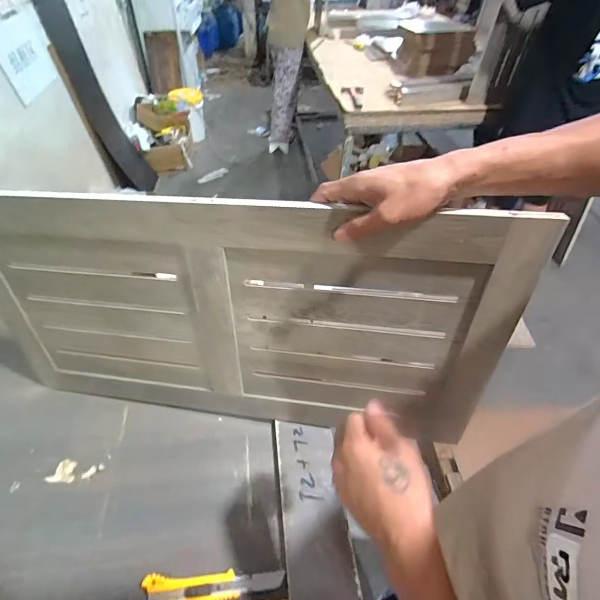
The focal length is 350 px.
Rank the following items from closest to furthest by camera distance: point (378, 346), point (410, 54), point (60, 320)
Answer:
point (378, 346) → point (60, 320) → point (410, 54)

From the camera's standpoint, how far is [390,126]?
5.098 feet

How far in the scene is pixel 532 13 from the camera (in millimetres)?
1256

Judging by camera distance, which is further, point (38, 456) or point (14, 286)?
point (38, 456)

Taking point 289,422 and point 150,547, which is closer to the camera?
point 150,547

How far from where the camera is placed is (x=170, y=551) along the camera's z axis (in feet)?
1.61

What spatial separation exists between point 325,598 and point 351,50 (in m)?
2.67

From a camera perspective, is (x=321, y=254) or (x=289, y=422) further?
(x=289, y=422)

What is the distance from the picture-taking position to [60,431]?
23.63 inches

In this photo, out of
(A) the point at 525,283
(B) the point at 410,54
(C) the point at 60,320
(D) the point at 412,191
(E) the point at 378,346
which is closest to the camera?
(D) the point at 412,191

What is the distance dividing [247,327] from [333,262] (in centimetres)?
16.5

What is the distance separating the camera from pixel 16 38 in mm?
1499

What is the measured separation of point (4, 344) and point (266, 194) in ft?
7.72

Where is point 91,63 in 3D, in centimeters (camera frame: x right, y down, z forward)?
(-133.9, -151.5, 213.2)

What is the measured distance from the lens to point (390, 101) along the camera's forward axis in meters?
1.57

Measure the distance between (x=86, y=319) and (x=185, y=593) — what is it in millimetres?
411

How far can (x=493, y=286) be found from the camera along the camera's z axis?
0.41 meters

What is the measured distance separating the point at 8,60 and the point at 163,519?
1994mm

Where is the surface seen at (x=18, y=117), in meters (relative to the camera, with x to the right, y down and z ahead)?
(-1.255, -0.815, 1.468)

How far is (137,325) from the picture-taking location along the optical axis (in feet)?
1.74

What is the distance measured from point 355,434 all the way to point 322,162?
8.955ft

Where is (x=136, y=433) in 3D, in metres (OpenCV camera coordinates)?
(-0.290, 0.234, 0.604)

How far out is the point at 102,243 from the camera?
43.7 centimetres
